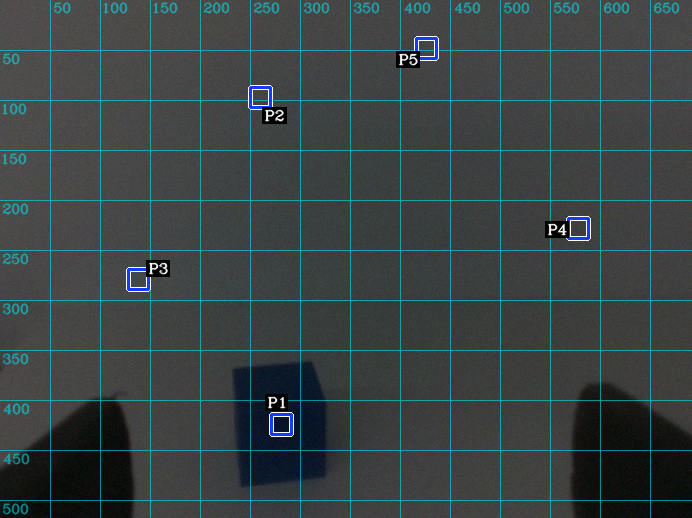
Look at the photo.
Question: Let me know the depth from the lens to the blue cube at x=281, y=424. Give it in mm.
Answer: 408

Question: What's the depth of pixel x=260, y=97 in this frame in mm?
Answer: 582

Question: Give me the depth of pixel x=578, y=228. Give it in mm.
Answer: 649

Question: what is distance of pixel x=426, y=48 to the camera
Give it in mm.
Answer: 578

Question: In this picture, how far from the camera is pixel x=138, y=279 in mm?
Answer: 635

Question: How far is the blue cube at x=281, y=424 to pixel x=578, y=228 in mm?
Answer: 362

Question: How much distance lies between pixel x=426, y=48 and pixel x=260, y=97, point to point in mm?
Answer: 137

